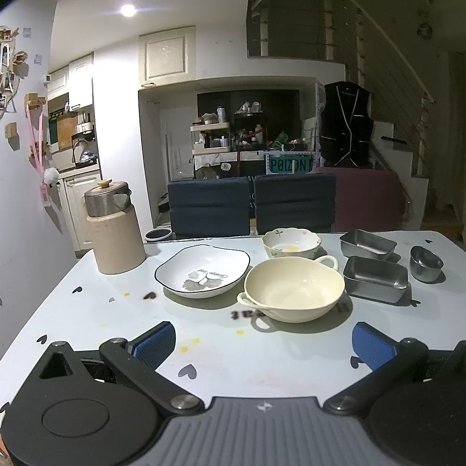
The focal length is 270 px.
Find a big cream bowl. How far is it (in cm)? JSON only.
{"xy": [293, 289], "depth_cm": 55.0}
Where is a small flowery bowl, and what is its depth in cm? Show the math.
Location: (290, 244)
Endpoints: (262, 242), (321, 243)
Size in pixels = sqrt((321 - 262)**2 + (243 - 242)**2) = 59 px
Real size ~ 15.0 cm
Distance = focal length * real size / size in pixels = 270 * 15.0 / 59 = 68.6 cm
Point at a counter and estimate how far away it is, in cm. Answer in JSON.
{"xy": [85, 323], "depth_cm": 45.2}
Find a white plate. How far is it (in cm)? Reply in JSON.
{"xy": [203, 271], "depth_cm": 61.6}
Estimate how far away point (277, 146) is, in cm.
212.7
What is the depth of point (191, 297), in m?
0.507
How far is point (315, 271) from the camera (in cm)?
54.4
